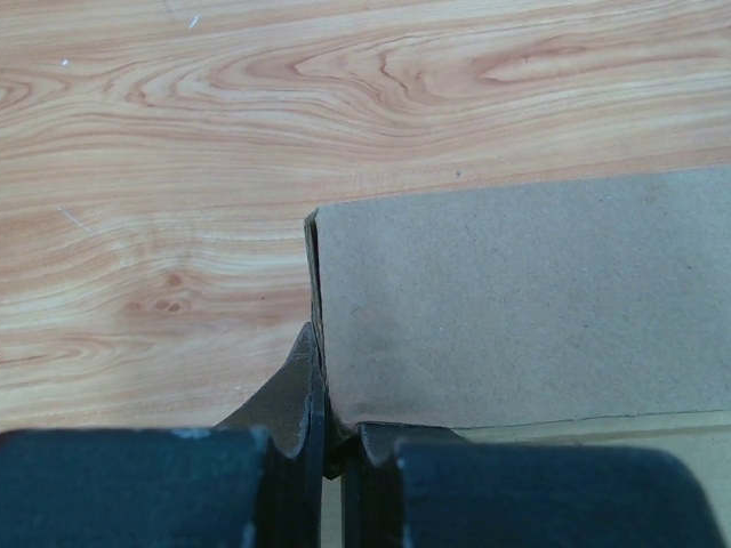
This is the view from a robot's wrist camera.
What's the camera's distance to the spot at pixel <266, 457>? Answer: 3.4 centimetres
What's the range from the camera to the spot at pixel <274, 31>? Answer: 22.9 centimetres
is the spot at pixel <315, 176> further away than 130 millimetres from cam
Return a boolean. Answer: true
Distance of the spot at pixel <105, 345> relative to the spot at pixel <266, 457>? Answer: 18.1 centimetres
